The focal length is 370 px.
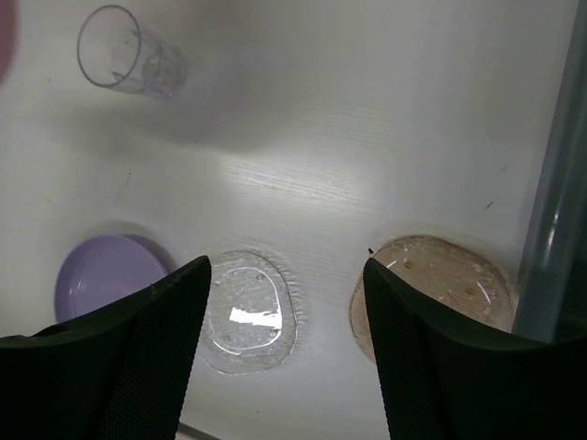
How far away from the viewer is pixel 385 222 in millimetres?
377

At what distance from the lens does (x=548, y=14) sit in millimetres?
321

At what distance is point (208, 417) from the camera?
0.455 metres

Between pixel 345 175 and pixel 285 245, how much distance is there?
103 millimetres

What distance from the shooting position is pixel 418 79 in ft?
1.180

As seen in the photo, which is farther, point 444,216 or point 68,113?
point 68,113

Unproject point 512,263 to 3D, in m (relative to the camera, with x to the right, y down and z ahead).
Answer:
(0.207, 0.041, 0.339)

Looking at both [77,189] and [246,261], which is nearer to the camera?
[246,261]

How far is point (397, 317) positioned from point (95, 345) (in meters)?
0.070

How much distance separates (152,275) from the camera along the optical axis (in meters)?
0.463

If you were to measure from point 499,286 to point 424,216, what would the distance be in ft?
0.310

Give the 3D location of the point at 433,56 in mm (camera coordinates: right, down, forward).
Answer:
(139, -162, 354)

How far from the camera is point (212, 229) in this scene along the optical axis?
1.453 feet

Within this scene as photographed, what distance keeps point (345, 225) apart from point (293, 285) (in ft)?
0.295

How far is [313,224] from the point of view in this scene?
0.402m

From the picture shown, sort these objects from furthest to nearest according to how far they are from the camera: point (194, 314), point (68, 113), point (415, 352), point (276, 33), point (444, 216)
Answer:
point (68, 113) → point (276, 33) → point (444, 216) → point (194, 314) → point (415, 352)

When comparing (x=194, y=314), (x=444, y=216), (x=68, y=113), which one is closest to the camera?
(x=194, y=314)

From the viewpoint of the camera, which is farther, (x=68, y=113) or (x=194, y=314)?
(x=68, y=113)

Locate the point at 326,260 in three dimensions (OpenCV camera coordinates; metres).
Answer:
(0.037, 0.044, 0.399)

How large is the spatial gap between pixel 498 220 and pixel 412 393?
31.1 cm

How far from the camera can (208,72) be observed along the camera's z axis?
1.426ft

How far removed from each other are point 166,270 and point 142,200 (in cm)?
9.6

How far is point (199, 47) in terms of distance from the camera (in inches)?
17.22
